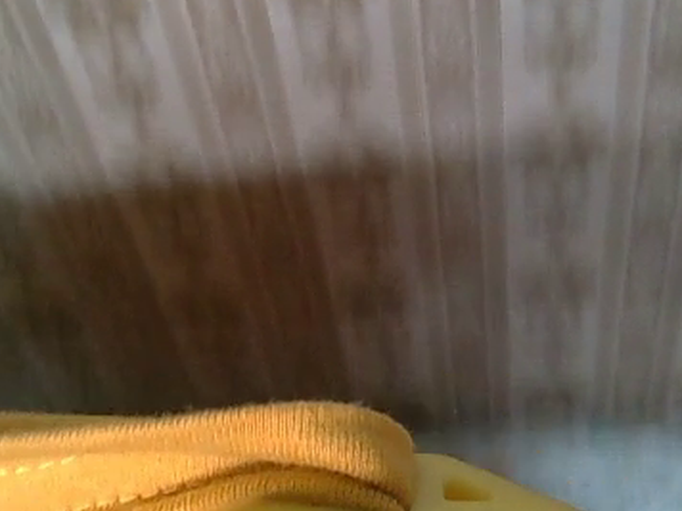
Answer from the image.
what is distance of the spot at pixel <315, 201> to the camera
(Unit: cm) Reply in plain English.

Roughly 54.8 centimeters.

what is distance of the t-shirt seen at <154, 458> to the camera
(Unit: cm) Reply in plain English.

Roughly 7.7 centimeters.

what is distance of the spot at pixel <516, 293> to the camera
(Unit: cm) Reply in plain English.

Roughly 59.2 centimeters.

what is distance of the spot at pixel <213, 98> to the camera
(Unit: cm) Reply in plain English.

Roughly 49.7 centimeters.

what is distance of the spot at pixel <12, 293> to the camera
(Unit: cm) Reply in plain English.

Roughly 63.5 centimeters.

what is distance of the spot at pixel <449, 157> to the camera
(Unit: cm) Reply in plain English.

Roughly 51.3 centimeters.

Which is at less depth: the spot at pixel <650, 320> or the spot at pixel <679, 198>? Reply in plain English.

It looks like the spot at pixel <679, 198> is nearer.

